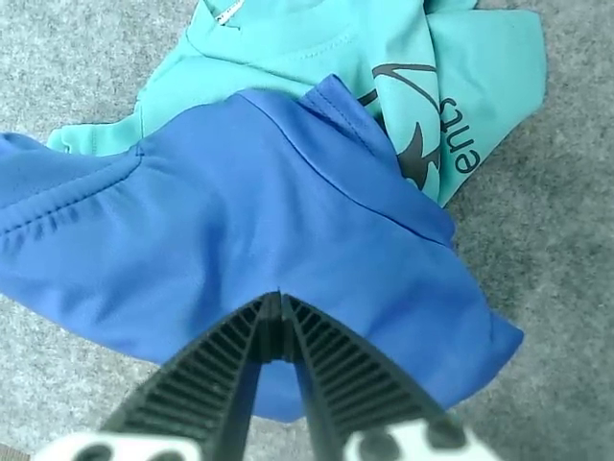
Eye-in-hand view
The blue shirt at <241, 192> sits 18.5 cm from the camera.
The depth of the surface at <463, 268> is 18.8 cm.
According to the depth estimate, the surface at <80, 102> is 26.6 cm from the camera.
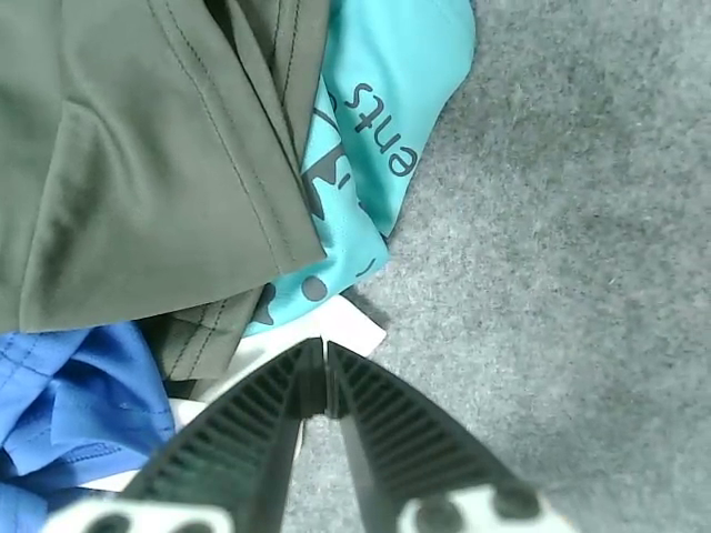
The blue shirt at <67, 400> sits 16.8 cm from the camera.
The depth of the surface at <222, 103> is 17.6 cm.
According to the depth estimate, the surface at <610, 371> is 24.3 cm from the camera.
